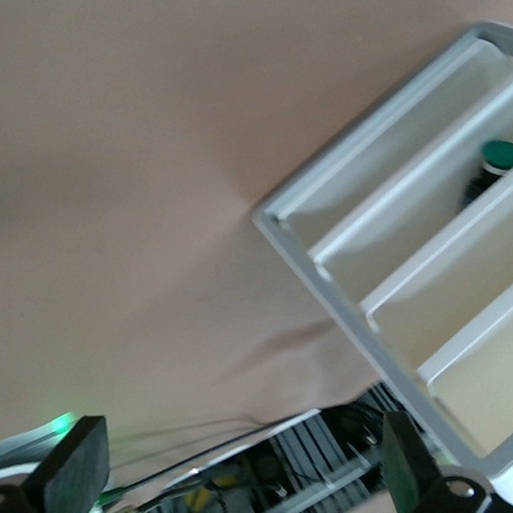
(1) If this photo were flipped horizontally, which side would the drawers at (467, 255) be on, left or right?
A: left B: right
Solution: A
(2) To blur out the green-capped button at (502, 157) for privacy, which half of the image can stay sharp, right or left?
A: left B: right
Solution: A
